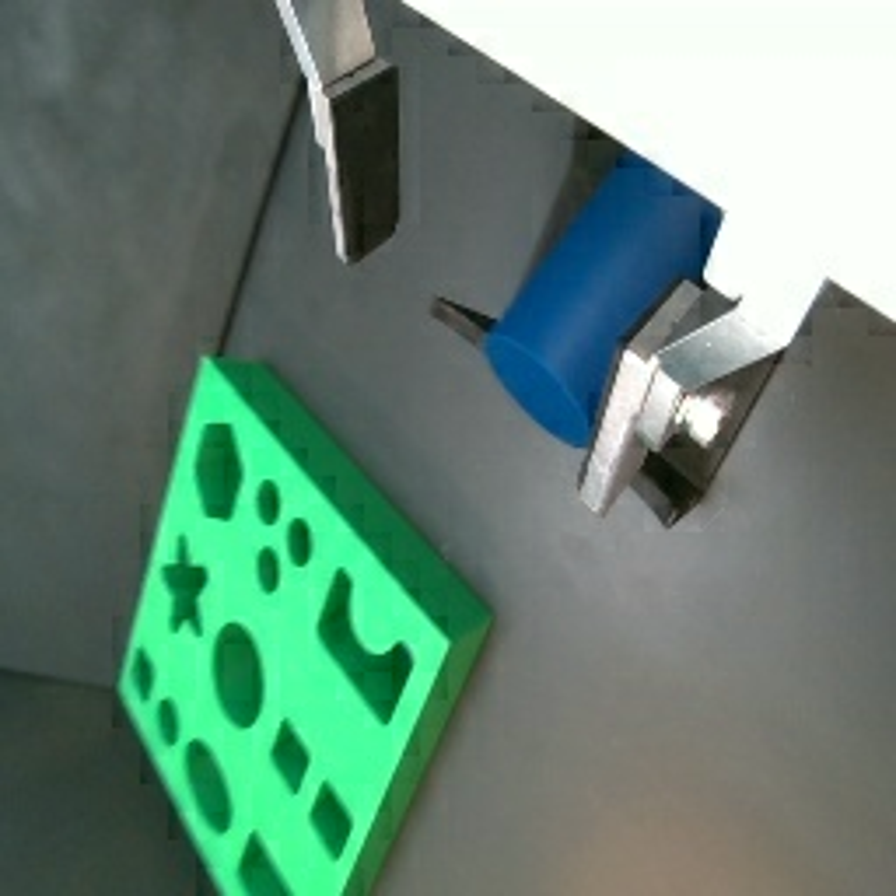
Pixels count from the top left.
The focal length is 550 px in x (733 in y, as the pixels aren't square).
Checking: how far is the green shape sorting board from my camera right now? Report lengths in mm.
329 millimetres
